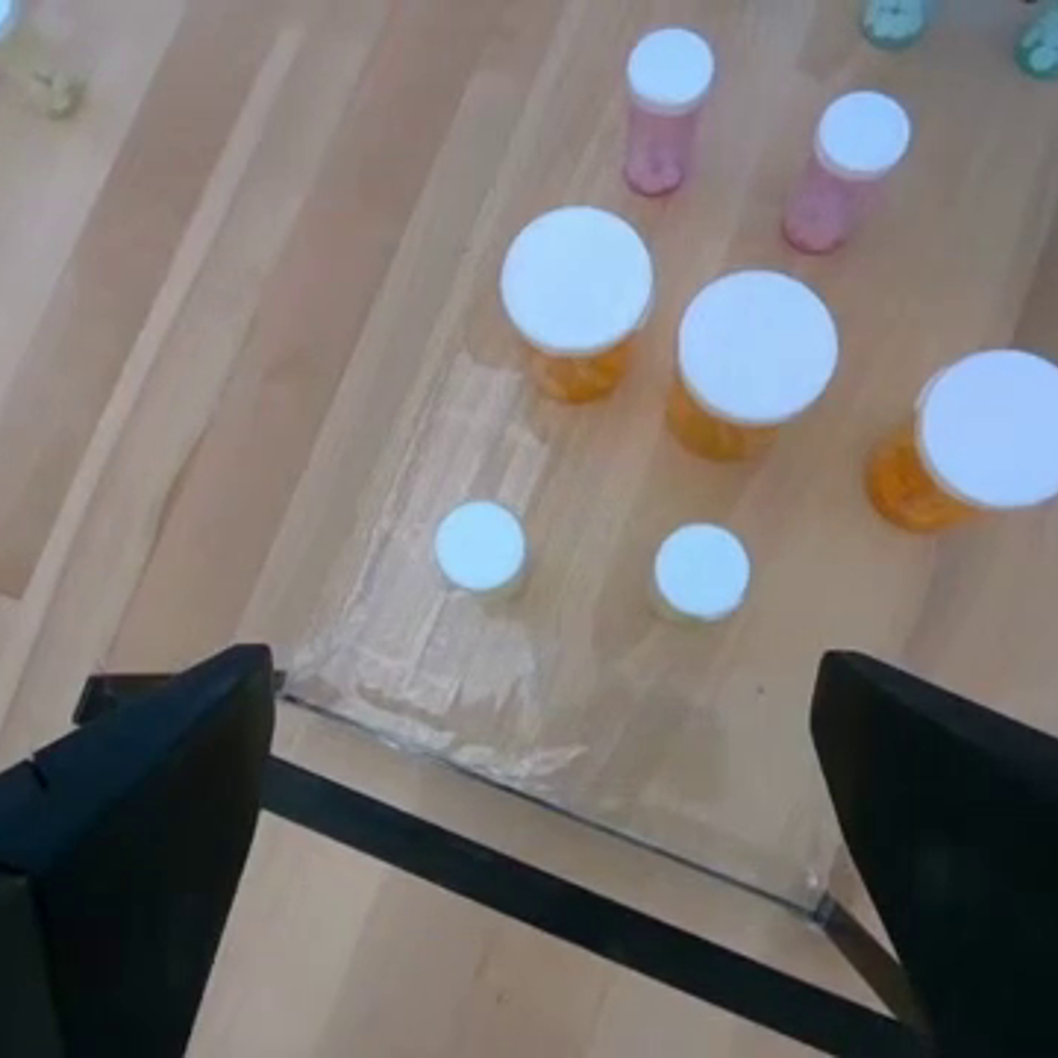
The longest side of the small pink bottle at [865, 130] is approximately 6.1 centimeters.
